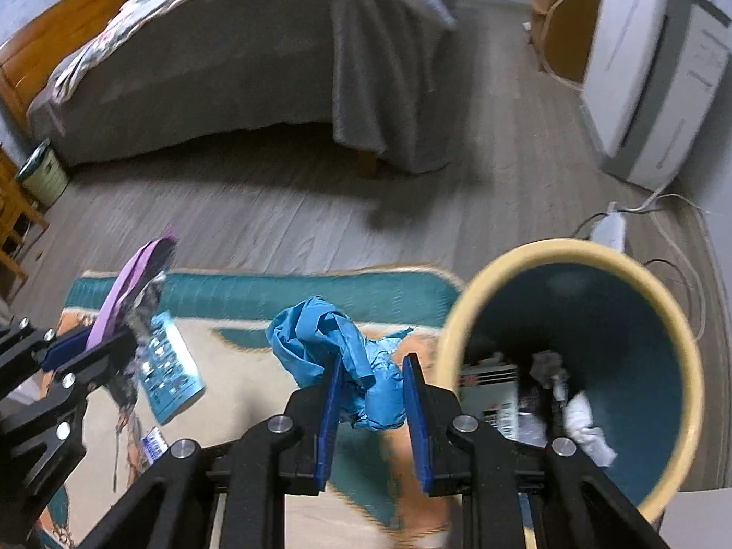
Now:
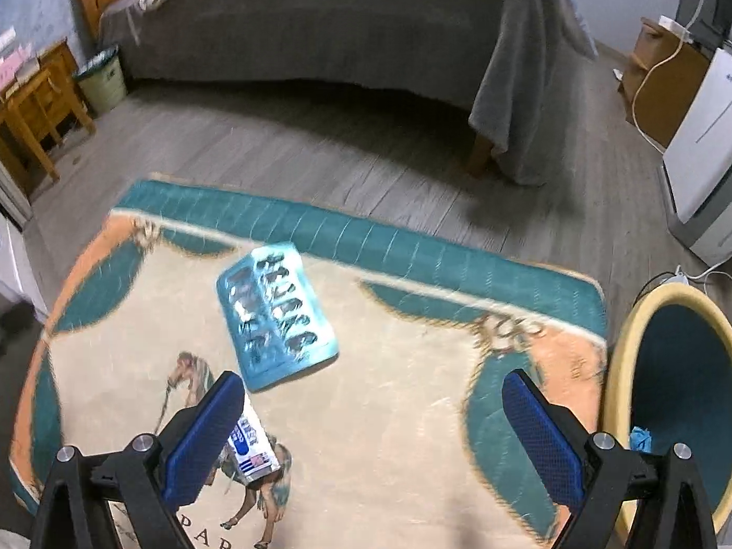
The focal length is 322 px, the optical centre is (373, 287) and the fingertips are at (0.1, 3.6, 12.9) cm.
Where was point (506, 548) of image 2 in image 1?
[356, 536]
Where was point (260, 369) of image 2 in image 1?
[161, 407]
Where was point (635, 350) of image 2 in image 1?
[463, 333]
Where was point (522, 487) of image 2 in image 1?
[356, 481]
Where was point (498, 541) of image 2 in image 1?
[348, 529]
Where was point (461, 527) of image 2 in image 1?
[314, 517]
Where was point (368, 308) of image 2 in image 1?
[219, 349]
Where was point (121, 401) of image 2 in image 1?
[90, 450]
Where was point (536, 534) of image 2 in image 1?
[381, 524]
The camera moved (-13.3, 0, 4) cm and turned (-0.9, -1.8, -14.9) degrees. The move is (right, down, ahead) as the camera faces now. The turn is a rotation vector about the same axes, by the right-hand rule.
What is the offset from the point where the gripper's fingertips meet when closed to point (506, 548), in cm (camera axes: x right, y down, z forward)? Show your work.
In image 1: (356, 536)
Lens distortion: too large to triangulate
Estimated depth ≈ 13.7 cm
Right of the camera ≈ 8.3 cm
Down from the camera ≈ 16.2 cm
From the fingertips = (right, down, depth) - fingertips = (8.3, 16.2, 13.7) - (0.1, 3.6, 12.9) = (8.2, 12.6, 0.8) cm
Would the fingertips close on that exact spot? no
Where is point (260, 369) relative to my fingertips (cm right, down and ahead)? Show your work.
In image 1: (161, 407)
Lens distortion: too large to triangulate
Estimated depth ≈ 20.0 cm
Right of the camera ≈ -7.5 cm
Down from the camera ≈ 5.4 cm
From the fingertips = (right, down, depth) - fingertips = (-7.5, 5.4, 20.0) - (0.1, 3.6, 12.9) = (-7.6, 1.8, 7.1) cm
Would the fingertips close on that exact spot? no
